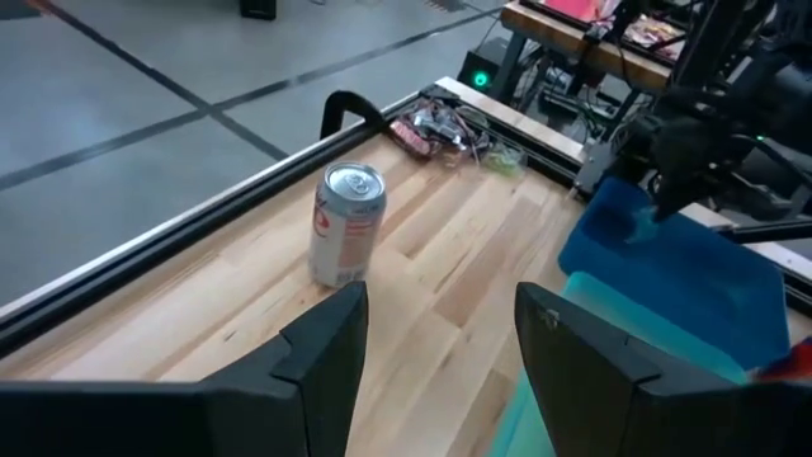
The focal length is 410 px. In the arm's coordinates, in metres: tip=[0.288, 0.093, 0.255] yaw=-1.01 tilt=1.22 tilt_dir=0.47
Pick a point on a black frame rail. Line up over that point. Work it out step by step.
Black frame rail: at (190, 217)
Going straight down, the gripper lands: below the image
Gap right in the image ≈ -0.190 m
Gap up in the image ≈ 0.268 m
Image right, in the arm's axes = (cos(yaw), sin(yaw)) = (cos(-1.01), sin(-1.01)) = (0.532, -0.847)
Image up, in the arm's axes = (-sin(yaw), cos(yaw)) = (0.847, 0.532)
Move = gap right × image right + gap up × image up = -0.190 × (0.532, -0.847) + 0.268 × (0.847, 0.532) = (0.126, 0.304) m
Target = tip + move = (0.288, 0.093) + (0.126, 0.304) = (0.414, 0.397) m
Distance to move = √(0.126² + 0.304²) = 0.329 m
Lined up to begin with (within 0.02 m)? 0.329 ≥ 0.02, so no
